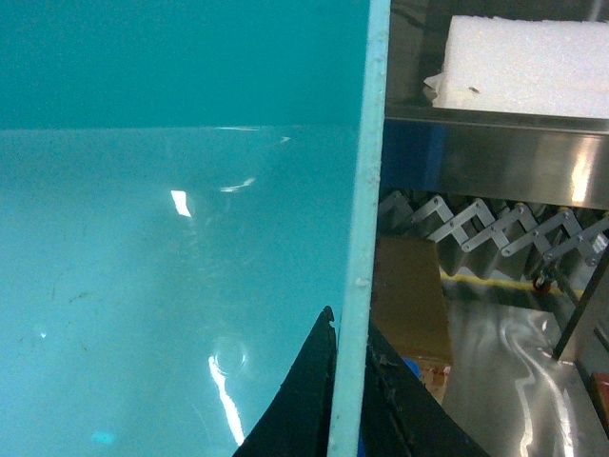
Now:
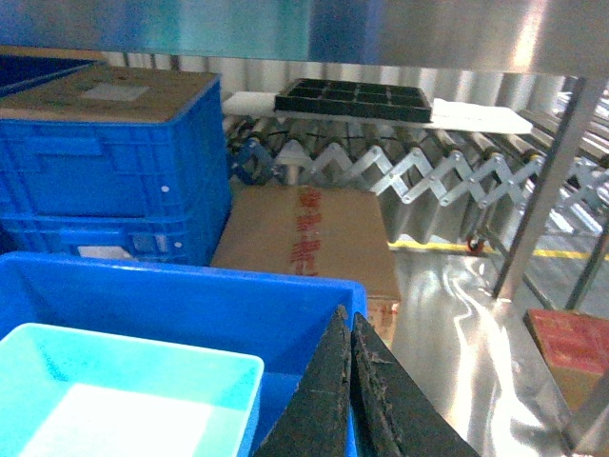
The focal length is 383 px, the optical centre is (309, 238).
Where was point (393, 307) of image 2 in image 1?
[445, 370]
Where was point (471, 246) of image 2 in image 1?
[536, 285]
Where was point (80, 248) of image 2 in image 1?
hidden
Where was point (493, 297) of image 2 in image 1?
[554, 359]
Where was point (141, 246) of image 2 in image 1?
hidden
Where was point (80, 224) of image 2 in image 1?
hidden
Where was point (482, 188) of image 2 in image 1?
[548, 240]
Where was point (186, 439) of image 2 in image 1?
out of view
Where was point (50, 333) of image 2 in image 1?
hidden
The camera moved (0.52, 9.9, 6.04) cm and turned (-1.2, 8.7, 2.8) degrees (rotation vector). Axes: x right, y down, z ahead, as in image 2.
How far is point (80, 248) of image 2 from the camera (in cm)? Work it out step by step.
Match in image 1: hidden, so can't triangulate
Estimated depth ~ 66.1 cm
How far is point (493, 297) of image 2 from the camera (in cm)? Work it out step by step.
Match in image 1: (554, 359)
Lens distortion: small
Corrected for the turn = (554, 359) rotated by (1.2, -8.7, -2.8) degrees = (482, 331)
Disparity in y = 331 - 297 = 34 px
Pixels from centre = 331 - 238 = 93 px
Depth = (focal length * move down - pixels from centre * move ahead) / disparity = (383 * 9.9 - 93 * 6.04) / 34 = (3791.7 - 561.72) / 34 = 3229.98 / 34 = 95.0 cm
